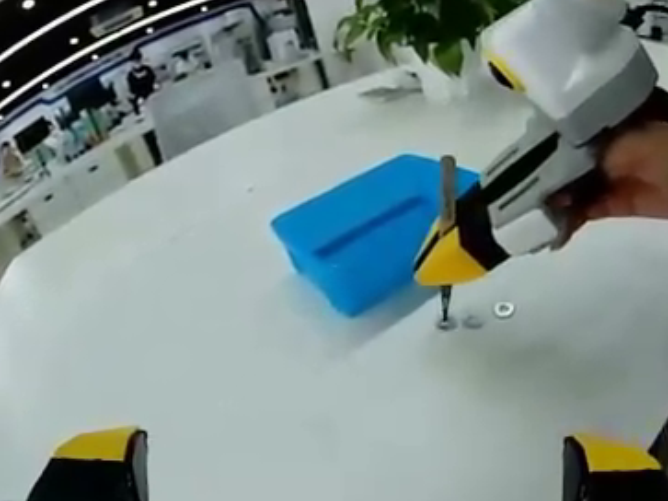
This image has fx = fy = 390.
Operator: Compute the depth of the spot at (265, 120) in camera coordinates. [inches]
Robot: 40.3 inches
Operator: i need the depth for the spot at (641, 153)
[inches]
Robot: 5.4 inches
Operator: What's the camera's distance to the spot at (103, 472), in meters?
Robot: 0.067 meters
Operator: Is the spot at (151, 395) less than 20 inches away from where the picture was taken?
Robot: Yes
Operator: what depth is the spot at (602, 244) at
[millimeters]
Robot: 276 millimeters
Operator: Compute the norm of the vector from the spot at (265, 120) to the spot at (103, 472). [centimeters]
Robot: 104.9 centimeters
